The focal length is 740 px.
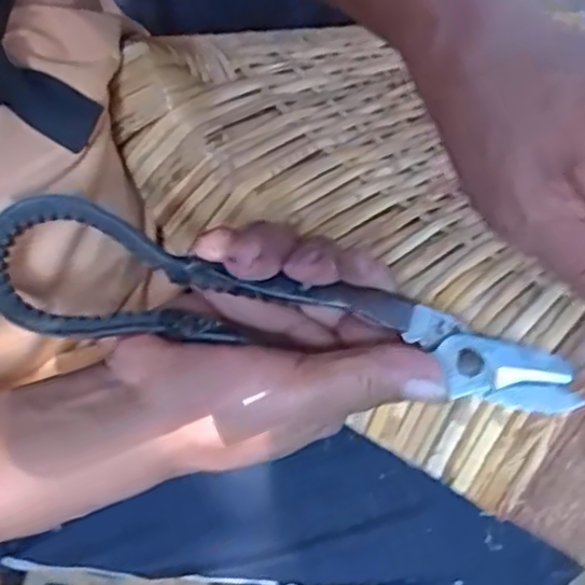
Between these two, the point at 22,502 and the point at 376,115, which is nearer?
the point at 22,502

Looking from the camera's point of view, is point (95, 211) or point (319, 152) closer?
point (95, 211)

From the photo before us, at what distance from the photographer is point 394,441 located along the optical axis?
1.092 feet

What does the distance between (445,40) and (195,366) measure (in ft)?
0.457

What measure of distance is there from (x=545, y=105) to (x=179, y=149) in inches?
7.51

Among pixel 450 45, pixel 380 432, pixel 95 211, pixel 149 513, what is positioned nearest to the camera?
pixel 450 45

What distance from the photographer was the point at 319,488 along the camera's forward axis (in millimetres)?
353

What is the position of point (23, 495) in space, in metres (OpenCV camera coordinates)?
(-0.093, 0.070, 0.254)

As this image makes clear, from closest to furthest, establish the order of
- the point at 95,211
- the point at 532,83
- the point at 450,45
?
1. the point at 532,83
2. the point at 450,45
3. the point at 95,211

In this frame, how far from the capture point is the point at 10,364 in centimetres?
34.4

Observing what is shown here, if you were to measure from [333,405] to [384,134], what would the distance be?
0.203m

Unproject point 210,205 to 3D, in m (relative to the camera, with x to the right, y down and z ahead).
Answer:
(-0.039, -0.041, 0.352)

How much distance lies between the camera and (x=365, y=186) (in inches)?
14.53

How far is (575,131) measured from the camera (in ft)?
0.641

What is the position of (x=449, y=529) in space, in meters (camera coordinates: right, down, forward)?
(0.074, 0.111, 0.342)

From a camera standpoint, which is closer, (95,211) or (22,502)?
(22,502)

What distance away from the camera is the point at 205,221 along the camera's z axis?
1.170ft

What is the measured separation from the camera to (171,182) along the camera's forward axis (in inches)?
14.12

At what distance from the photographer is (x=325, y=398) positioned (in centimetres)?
26.1

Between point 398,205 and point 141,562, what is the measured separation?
0.225m

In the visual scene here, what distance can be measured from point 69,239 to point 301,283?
0.376ft

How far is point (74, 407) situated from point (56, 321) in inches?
1.67

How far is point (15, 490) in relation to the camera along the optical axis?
0.834 feet
